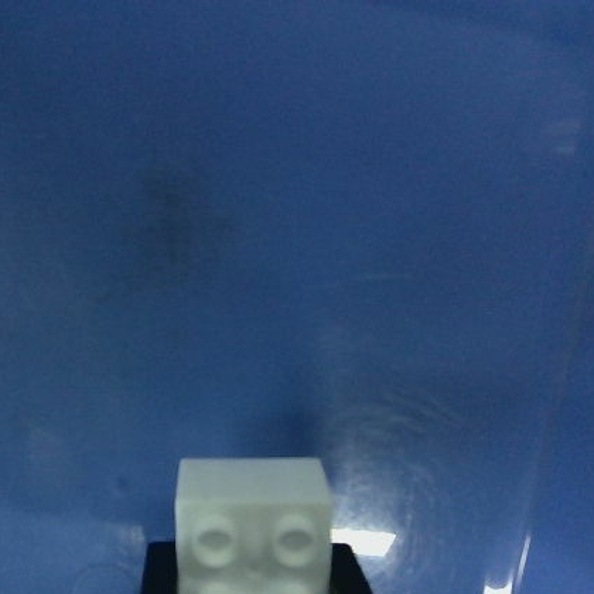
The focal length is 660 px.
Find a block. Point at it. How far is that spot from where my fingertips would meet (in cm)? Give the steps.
Where the fingertips would meet: pixel (255, 577), depth ~ 16.0 cm
Block: pixel (252, 516), depth ~ 14.2 cm
Forward = object depth - fingertip depth = 14.2 - 16.0 = -1.8 cm
Right of the fingertips ~ -0.2 cm
Down from the fingertips ~ -2.0 cm
Total distance = sqrt(forward**2 + right**2 + down**2) = sqrt((-1.8)**2 + (-0.2)**2 + (-2.0)**2) = 2.7 cm
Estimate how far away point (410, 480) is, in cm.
17.9
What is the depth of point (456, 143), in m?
0.169
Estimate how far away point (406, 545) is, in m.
0.181
